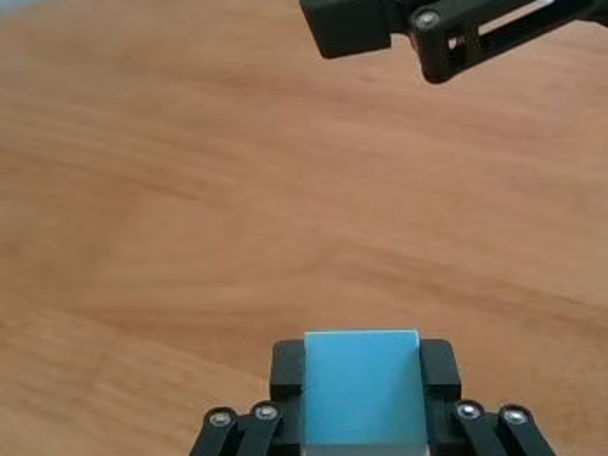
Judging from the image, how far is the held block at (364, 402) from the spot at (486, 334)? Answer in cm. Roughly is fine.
I'd say 14 centimetres.
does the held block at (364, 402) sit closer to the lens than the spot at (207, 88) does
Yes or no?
Yes.
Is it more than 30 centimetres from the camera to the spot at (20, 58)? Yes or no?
Yes.
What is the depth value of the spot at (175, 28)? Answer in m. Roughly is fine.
0.44 metres from the camera.
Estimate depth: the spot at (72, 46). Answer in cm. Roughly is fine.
Maybe 44 centimetres.
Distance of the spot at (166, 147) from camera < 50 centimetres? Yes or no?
Yes.
